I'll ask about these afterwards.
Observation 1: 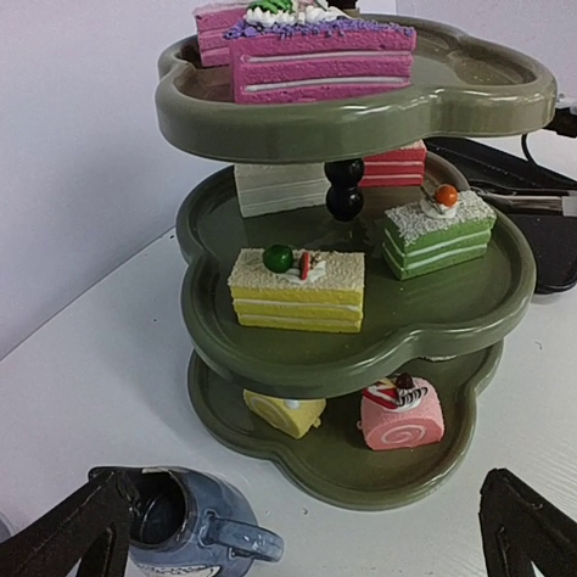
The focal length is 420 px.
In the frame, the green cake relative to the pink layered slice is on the right.
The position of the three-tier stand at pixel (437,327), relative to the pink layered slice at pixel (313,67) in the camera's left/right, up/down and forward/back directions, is 6 cm to the right, 10 cm down and 6 cm forward.
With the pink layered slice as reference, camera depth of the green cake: farther.
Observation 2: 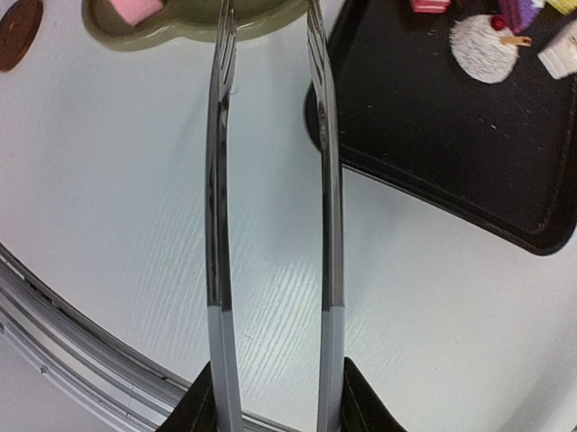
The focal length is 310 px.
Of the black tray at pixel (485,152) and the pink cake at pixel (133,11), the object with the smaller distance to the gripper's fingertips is the black tray.
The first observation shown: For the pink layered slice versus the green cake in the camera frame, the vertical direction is up.
